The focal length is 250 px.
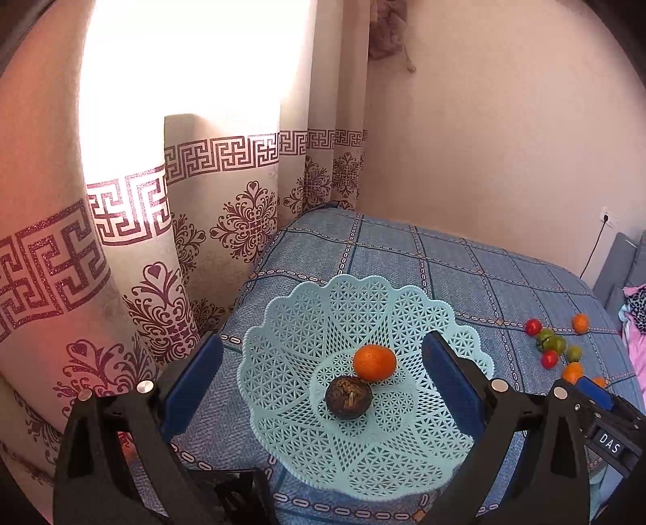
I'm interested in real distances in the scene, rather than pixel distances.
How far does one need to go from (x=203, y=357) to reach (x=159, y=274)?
114 mm

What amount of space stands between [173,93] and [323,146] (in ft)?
1.301

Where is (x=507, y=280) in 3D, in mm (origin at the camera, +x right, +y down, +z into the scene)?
(367, 29, 385)

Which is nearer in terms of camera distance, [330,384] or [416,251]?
[330,384]

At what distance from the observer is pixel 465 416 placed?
2.45 inches

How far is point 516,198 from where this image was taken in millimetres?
892

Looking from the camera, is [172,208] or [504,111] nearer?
[172,208]

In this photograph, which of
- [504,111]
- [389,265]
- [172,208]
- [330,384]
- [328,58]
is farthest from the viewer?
[504,111]

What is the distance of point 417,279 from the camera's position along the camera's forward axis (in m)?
0.354

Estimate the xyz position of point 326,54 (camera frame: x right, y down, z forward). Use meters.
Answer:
(0.015, -0.460, 0.398)

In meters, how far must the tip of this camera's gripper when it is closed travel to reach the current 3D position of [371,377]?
0.102

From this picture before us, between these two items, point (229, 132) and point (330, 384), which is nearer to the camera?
point (330, 384)

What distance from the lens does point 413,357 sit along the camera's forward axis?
0.235 meters

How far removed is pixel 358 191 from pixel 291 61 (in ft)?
2.779

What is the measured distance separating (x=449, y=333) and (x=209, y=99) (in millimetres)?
402

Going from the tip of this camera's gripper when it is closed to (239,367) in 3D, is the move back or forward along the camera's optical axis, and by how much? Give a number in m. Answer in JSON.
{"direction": "forward", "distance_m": 0.027}

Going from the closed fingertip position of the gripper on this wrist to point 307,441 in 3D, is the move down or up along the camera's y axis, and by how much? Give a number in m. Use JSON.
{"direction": "down", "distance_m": 0.097}

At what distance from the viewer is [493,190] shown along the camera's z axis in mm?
922

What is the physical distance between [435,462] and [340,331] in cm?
16.3

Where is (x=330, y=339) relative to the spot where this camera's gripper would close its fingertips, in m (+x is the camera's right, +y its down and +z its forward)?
(0.011, 0.042, 0.117)

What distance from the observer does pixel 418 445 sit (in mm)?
151

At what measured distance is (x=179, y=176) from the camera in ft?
0.888

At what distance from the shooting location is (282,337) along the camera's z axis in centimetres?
22.0

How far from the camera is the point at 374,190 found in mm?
1118

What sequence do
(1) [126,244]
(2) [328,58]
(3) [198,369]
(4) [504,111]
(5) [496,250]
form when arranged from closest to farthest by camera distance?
(3) [198,369]
(1) [126,244]
(2) [328,58]
(5) [496,250]
(4) [504,111]

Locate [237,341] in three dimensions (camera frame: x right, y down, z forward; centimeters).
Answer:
(-8.4, 7.8, 23.5)

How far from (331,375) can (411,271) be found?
0.220 m
